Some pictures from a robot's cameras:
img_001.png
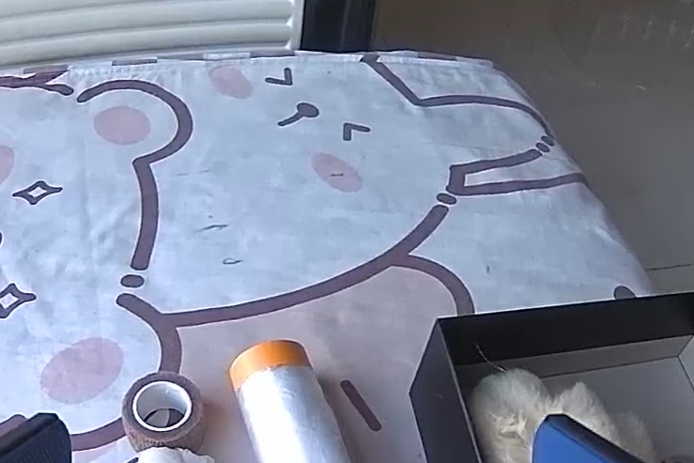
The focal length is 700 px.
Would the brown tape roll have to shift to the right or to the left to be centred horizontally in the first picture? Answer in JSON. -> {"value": "right"}
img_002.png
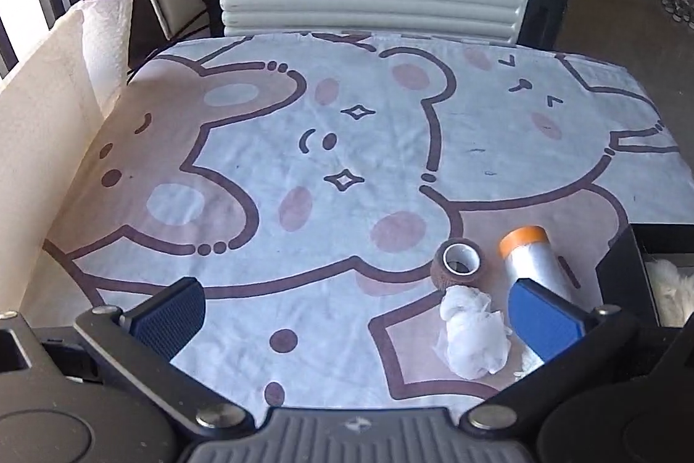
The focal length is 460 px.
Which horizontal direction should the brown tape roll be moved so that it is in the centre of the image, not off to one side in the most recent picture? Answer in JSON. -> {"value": "left"}
